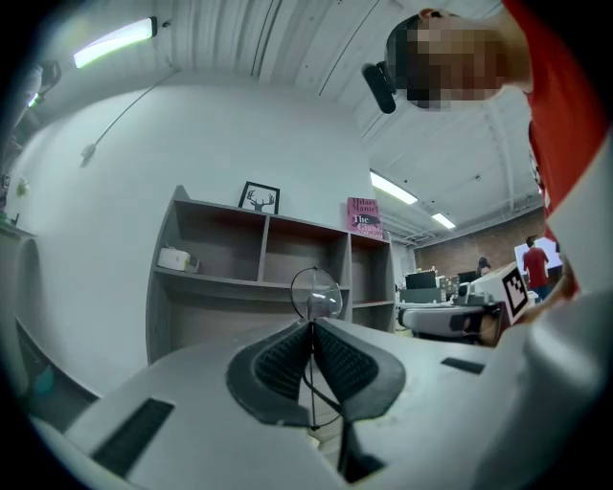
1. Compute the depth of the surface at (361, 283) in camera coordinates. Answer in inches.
About 26.5 inches
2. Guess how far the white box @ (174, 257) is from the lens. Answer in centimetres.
About 31.3 centimetres
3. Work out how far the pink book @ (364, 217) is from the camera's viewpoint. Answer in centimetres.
About 69.1 centimetres
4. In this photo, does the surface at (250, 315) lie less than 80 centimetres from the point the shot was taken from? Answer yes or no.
Yes
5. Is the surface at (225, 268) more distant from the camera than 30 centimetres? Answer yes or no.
Yes
